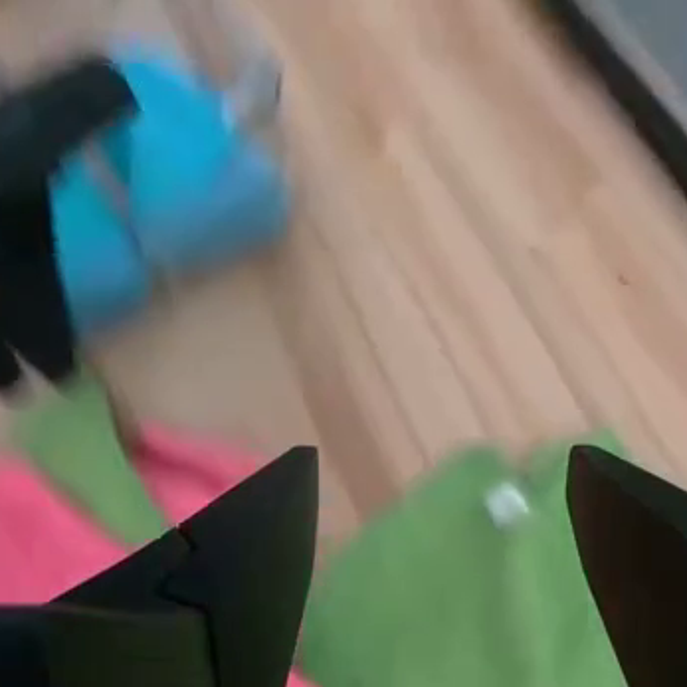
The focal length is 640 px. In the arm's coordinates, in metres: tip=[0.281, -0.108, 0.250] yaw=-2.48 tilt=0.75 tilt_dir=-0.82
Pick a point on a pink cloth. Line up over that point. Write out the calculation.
Pink cloth: pixel (16, 547)
Going straight down, the gripper lands at: (452, 571)
Gap right in the picture: about -0.213 m
Gap up in the picture: about 0.008 m
Picture right, in the arm's axes = (cos(yaw), sin(yaw)) = (cos(-2.48), sin(-2.48)) = (-0.789, -0.614)
Picture up, in the arm's axes = (-sin(yaw), cos(yaw)) = (0.614, -0.789)
Move = gap right * picture right + gap up * picture up = -0.213 * (-0.789, -0.614) + 0.008 * (0.614, -0.789) = (0.173, 0.124) m
Target = tip + move = (0.281, -0.108) + (0.173, 0.124) = (0.454, 0.016) m
Distance to move = sqrt(0.173^2 + 0.124^2) = 0.213 m
Lined up to begin with (within 0.02 m)? 0.213 >= 0.02, so no
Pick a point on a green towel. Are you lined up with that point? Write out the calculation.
Green towel: pixel (452, 620)
Going straight down, the gripper lands at: (452, 571)
Gap right in the picture: about -0.001 m
Gap up in the picture: about -0.024 m
Picture right, in the arm's axes = (cos(yaw), sin(yaw)) = (cos(-2.48), sin(-2.48)) = (-0.789, -0.614)
Picture up, in the arm's axes = (-sin(yaw), cos(yaw)) = (0.614, -0.789)
Move = gap right * picture right + gap up * picture up = -0.001 * (-0.789, -0.614) + (-0.024) * (0.614, -0.789) = (-0.014, 0.020) m
Target = tip + move = (0.281, -0.108) + (-0.014, 0.020) = (0.267, -0.088) m
Distance to move = sqrt((-0.014)^2 + 0.020^2) = 0.024 m
Lined up (within 0.02 m)? 0.024 >= 0.02, so no
